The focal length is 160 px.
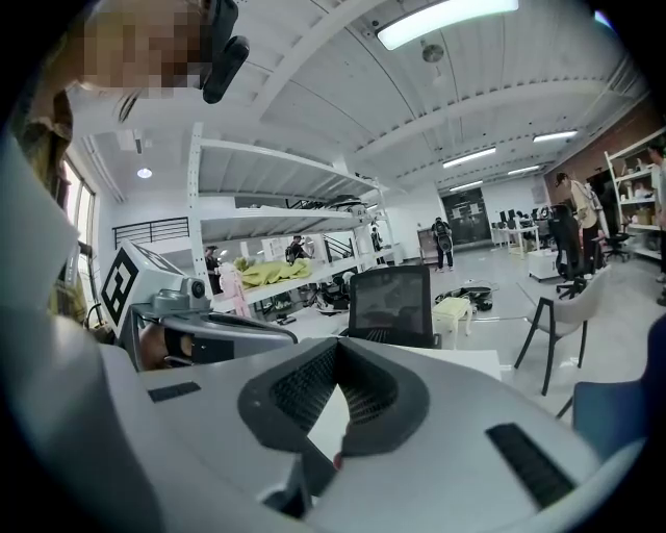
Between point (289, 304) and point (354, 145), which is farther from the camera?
point (289, 304)

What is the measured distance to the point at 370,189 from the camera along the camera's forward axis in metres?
1.931

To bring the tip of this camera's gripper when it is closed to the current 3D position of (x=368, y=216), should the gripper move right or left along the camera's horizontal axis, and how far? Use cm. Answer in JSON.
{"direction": "right", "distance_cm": 29.9}

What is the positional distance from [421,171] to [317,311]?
4.254m

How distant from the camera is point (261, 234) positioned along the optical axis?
52.37 inches

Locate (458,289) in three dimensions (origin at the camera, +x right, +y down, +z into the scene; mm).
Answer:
(1906, 445, 2104)

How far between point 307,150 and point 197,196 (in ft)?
6.205

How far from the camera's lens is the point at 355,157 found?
2.565m

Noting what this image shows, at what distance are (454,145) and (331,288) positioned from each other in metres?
3.682

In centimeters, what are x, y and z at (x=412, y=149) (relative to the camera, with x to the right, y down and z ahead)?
(153.3, -229.3, 262.7)

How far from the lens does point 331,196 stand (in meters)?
1.942

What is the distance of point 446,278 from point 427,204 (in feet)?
7.724

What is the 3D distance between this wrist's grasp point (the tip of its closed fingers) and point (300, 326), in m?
1.113

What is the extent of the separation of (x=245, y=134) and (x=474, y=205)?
590.7cm

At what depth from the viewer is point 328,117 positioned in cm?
162.9

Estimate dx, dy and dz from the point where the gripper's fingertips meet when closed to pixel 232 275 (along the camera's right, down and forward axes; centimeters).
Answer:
(-48.3, 1.1, 54.9)

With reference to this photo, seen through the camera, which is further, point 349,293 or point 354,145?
point 354,145

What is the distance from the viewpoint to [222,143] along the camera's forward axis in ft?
2.022

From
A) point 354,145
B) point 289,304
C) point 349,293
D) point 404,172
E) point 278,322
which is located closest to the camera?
point 278,322

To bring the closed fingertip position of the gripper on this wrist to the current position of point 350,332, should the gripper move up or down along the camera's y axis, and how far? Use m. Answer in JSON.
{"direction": "down", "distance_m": 0.378}

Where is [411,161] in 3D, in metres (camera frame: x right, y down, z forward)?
(1.743, -2.351, 3.137)

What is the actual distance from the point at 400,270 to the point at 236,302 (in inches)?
32.89

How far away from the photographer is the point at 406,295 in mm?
769

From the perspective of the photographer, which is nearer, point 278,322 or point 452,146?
point 278,322

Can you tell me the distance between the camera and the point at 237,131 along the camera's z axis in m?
1.217

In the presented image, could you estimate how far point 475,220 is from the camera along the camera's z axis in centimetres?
391.9

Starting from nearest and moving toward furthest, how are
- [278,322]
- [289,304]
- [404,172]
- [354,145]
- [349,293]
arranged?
[278,322], [349,293], [354,145], [289,304], [404,172]
